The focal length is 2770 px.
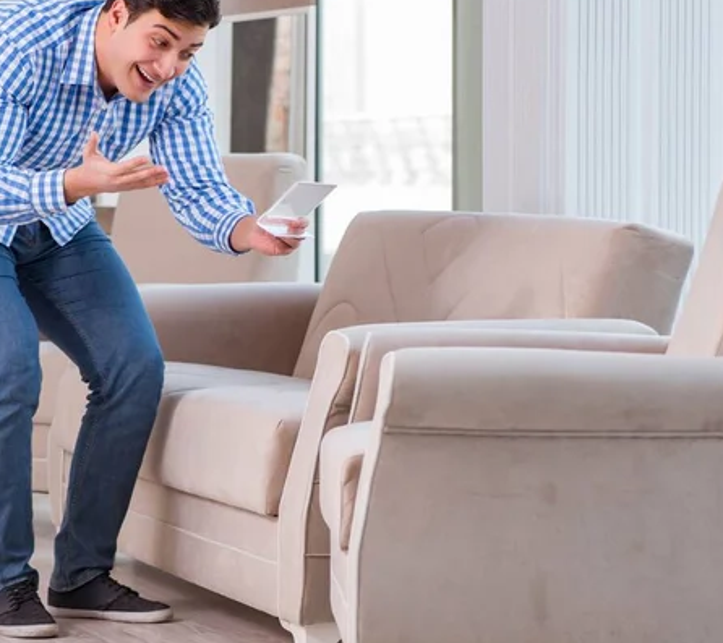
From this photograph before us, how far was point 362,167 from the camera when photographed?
33.5 ft

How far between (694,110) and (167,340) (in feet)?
4.41

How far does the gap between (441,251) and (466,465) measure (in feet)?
6.38

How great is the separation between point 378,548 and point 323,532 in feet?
2.26

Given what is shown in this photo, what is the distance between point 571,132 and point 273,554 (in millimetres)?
2070

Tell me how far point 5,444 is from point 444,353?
4.37 feet

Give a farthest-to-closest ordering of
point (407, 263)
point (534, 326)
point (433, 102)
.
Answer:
point (433, 102), point (407, 263), point (534, 326)

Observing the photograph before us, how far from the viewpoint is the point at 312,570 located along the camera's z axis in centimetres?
419

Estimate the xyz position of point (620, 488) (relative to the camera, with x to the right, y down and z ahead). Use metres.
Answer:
(0.33, 0.22, 3.59)

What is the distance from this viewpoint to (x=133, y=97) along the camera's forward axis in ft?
15.3

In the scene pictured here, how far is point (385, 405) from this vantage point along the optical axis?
3434mm

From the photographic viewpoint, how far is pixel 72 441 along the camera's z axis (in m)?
5.47

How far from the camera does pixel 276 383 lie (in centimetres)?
519

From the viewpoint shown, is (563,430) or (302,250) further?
(302,250)

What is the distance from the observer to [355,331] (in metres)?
4.10

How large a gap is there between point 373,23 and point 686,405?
6.60 metres

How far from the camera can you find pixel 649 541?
3614 mm

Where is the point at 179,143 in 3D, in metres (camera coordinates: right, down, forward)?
(-0.33, -0.32, 5.01)

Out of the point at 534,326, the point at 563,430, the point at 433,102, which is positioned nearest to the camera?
the point at 563,430

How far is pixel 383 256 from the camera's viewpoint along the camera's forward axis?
18.2 ft

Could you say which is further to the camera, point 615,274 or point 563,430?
point 615,274

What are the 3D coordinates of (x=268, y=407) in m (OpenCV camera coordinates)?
(-0.15, 0.14, 4.49)

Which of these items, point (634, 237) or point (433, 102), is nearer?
point (634, 237)
